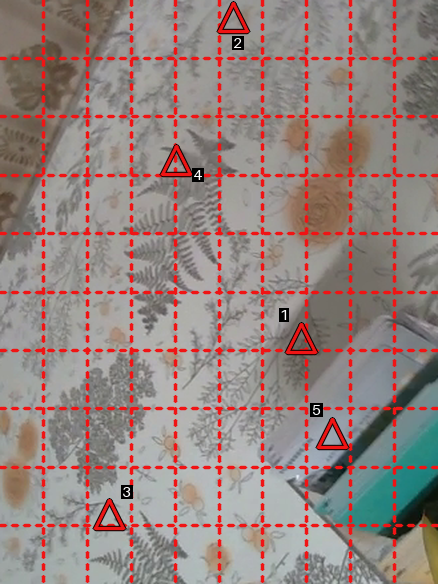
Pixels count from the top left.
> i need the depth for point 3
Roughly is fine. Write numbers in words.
Forty-two centimetres.
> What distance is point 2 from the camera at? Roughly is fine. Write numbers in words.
Thirty-seven centimetres.
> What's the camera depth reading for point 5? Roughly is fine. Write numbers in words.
Twenty-five centimetres.
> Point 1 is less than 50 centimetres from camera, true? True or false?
True.
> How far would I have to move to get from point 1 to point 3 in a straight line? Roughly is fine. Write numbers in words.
Twenty-one centimetres.
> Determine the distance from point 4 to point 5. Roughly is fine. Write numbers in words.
Twenty-four centimetres.
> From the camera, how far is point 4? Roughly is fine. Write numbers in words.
Forty centimetres.
